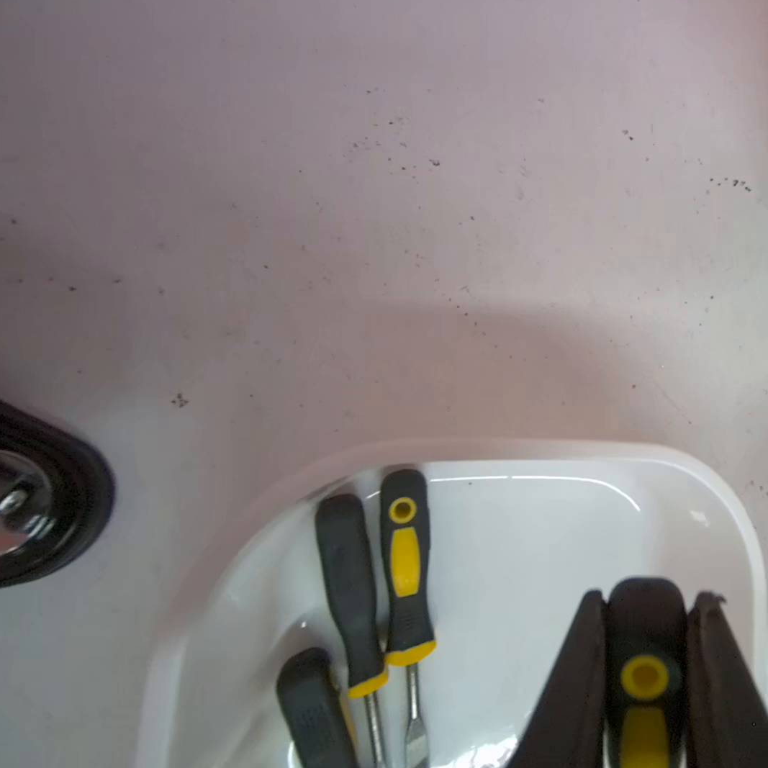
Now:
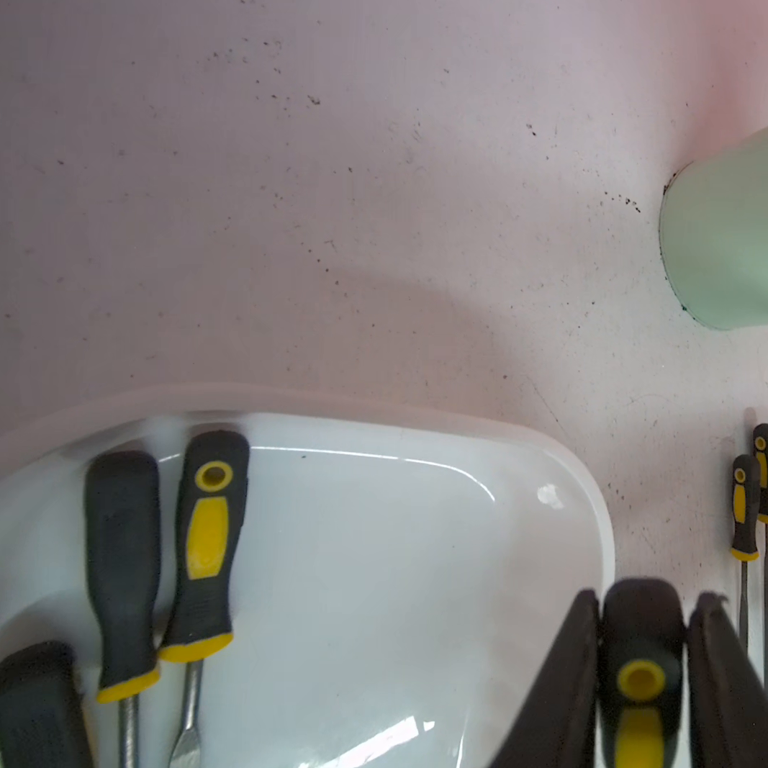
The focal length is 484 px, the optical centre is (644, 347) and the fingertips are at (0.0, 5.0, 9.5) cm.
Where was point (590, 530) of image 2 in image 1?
[732, 532]
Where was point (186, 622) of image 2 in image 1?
[400, 632]
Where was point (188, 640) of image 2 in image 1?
[403, 647]
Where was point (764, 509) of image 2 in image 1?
out of view
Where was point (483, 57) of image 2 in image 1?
[573, 75]
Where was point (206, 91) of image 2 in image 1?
[352, 179]
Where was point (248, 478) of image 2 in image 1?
[429, 508]
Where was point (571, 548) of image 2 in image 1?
[717, 550]
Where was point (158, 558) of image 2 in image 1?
[373, 580]
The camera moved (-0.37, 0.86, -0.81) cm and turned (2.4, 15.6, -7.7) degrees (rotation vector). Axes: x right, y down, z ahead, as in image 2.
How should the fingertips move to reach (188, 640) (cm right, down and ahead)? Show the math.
Same point in image 1: (403, 647)
Lens distortion: small, but non-square pixels can throw off triangulation
Depth by eye ~ 14.1 cm
Right of the camera ~ -13.4 cm
Down from the camera ~ 8.0 cm
Offset = (right, down, depth) - fingertips = (-13.4, 8.0, 14.1) - (0.0, 5.0, 9.5) = (-13.4, 3.0, 4.6) cm
Is that point where the fingertips would close? no
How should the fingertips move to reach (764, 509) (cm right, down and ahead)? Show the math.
Same point in image 1: out of view, so can't triangulate
Depth by eye ~ 31.9 cm
Right of the camera ~ 8.0 cm
Down from the camera ~ 10.1 cm
Offset = (right, down, depth) - fingertips = (8.0, 10.1, 31.9) - (0.0, 5.0, 9.5) = (8.0, 5.1, 22.4) cm
Is that point where the fingertips would close? no
